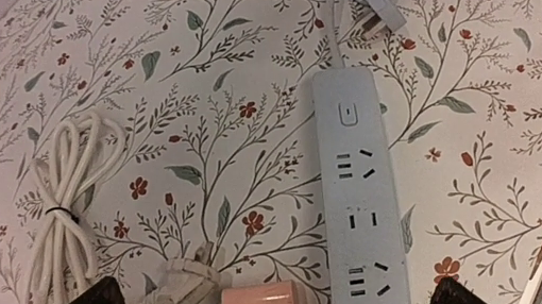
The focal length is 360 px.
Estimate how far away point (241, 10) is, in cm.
33.5
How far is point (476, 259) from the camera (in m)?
0.197
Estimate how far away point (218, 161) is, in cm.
26.3
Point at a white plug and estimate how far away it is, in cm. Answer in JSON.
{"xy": [368, 262], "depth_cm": 18.6}
